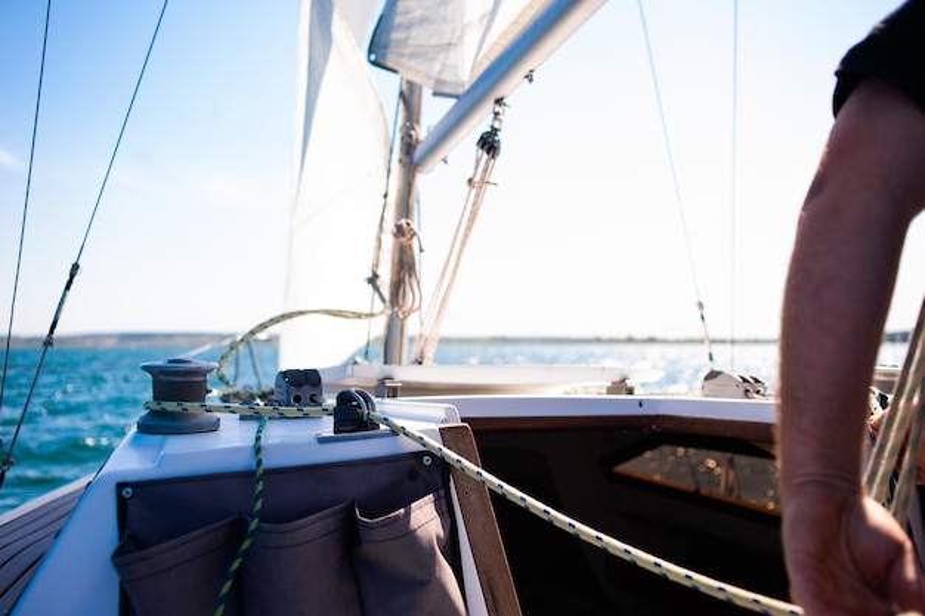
Q1. Find the depth of the rigging wire @ (381, 231). Answer in a sentence.
A1. The z-distance from the camera to the rigging wire @ (381, 231) is 10.2 ft.

Q2. Compare the depth of the mast and the spot at pixel (328, 155); which is closer to the camera? Answer in a sentence.
A2. Checking the mast against the spot at pixel (328, 155), the one with less depth is the mast.

Q3. What distance separates the spot at pixel (908, 405) from the camera? Answer in a sentence.
A3. The spot at pixel (908, 405) has a depth from the camera of 2.8 ft.

